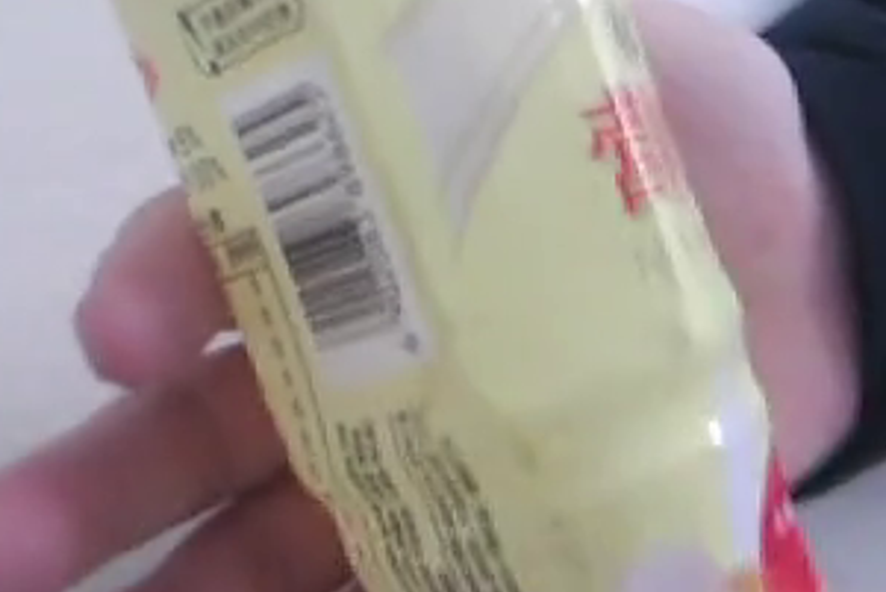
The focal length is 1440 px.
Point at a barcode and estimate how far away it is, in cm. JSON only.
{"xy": [295, 145], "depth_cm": 12.6}
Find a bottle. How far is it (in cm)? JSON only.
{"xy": [381, 33], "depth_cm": 12.1}
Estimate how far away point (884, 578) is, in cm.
35.0
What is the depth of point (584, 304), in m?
0.122
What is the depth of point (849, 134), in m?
0.254
